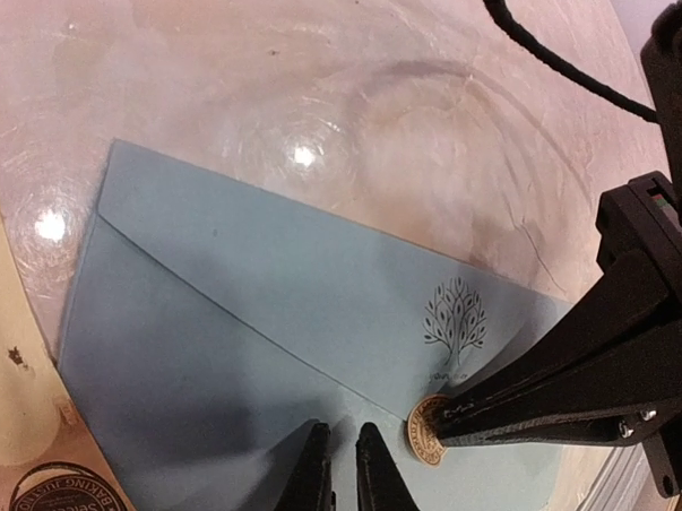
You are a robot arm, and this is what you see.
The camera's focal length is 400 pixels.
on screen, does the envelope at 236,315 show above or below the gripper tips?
Above
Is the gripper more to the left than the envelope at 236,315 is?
No
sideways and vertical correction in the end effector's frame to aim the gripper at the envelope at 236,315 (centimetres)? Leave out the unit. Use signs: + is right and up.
-2.5, 3.1
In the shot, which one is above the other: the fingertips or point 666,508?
The fingertips
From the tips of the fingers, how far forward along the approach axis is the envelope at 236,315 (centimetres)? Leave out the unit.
1.1
